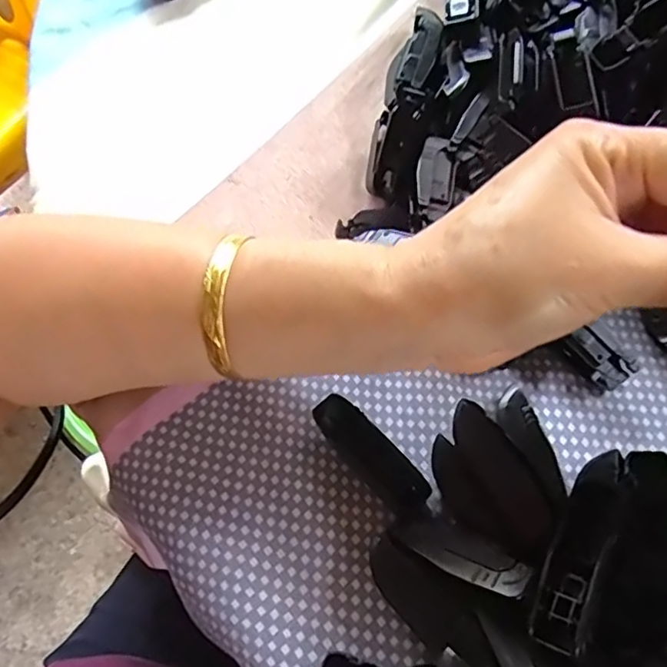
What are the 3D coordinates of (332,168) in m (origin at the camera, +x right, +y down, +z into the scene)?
(-0.001, -0.086, 0.303)

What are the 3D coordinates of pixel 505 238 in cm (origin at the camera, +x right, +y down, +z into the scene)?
(4.7, -2.6, 15.9)

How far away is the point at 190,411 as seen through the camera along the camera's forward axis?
0.252 m

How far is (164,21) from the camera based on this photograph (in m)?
0.365

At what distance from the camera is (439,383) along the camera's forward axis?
9.85 inches

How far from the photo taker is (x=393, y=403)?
25.2 centimetres

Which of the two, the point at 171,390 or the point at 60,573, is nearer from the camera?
the point at 171,390

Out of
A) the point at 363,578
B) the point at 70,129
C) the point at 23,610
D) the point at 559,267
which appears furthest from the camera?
the point at 23,610

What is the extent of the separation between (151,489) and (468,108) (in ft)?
0.730

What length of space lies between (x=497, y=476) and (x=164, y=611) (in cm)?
33.6

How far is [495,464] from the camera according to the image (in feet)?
0.693

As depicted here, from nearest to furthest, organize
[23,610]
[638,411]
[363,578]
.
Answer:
[363,578] < [638,411] < [23,610]

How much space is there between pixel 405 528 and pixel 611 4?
0.844 feet

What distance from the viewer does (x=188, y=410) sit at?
0.252 m

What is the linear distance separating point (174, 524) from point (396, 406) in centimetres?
10.2

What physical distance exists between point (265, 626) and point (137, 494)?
74mm

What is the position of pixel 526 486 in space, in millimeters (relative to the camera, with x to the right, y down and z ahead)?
(67, 53, 202)

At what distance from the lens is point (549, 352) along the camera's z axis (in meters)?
0.258

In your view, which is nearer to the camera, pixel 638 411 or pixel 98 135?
pixel 638 411

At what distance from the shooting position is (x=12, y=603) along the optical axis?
97.0 cm

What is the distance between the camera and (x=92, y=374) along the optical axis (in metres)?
0.238

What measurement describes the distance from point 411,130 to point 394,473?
0.155 metres

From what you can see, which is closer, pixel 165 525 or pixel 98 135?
pixel 165 525
